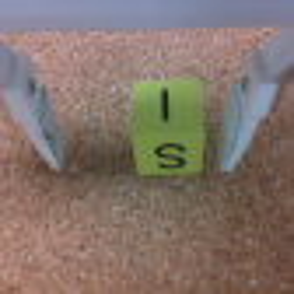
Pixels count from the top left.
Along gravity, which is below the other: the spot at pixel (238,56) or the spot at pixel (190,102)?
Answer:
the spot at pixel (238,56)
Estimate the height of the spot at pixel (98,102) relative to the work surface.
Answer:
0.000m
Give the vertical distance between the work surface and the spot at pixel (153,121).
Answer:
0.035m
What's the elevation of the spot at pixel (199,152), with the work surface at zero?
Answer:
0.019m
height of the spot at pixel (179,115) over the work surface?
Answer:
0.035m
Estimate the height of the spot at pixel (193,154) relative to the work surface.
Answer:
0.018m
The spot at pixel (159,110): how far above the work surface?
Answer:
0.036m
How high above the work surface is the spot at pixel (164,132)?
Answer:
0.035m
